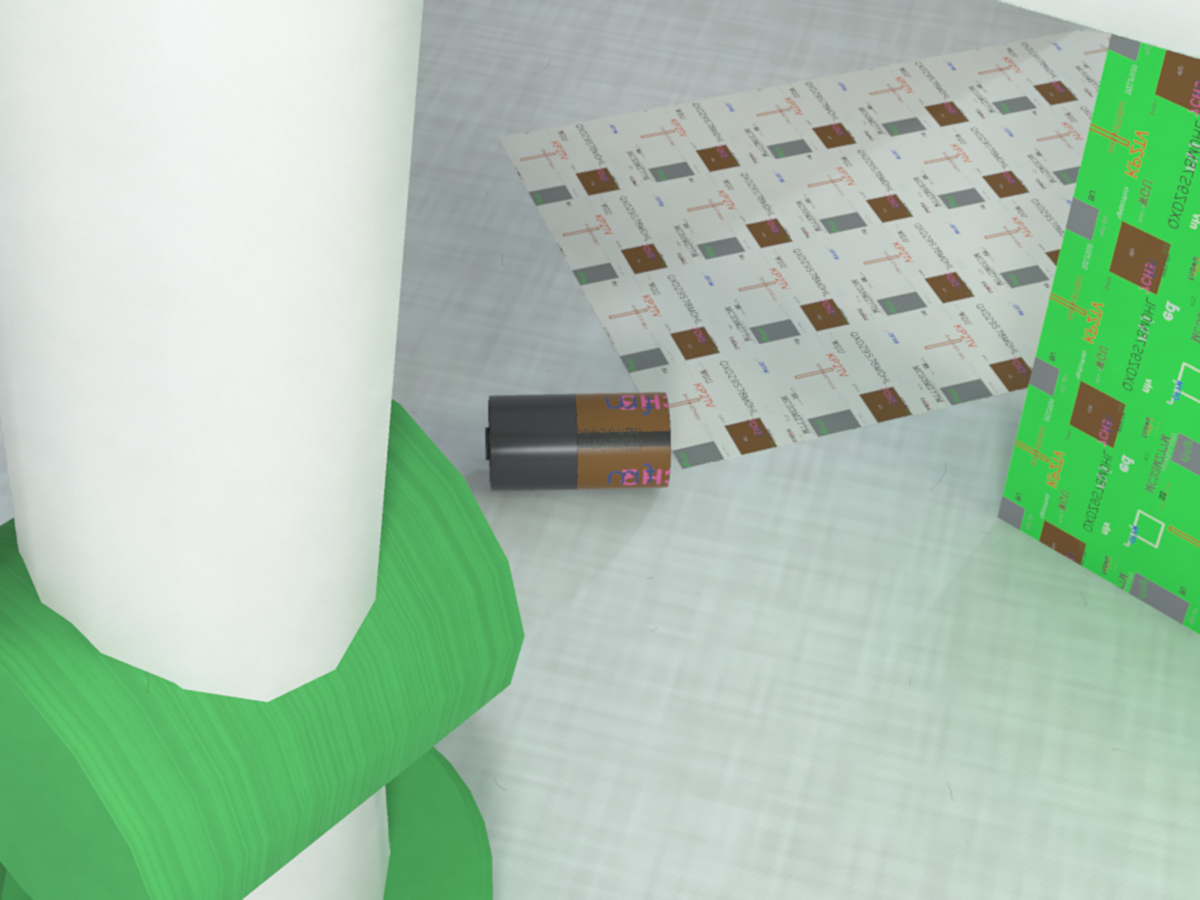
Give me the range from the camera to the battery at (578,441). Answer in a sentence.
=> That's 676 mm.
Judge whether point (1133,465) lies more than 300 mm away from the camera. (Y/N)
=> Y
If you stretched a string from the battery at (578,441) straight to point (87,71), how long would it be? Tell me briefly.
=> Estimated: 385 mm.
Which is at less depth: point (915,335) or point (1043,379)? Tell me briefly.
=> Point (1043,379).
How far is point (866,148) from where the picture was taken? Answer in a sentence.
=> The camera is 851 mm from point (866,148).
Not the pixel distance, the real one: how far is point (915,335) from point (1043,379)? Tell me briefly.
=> approx 121 mm
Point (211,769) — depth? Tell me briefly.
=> Estimated at 423 mm.
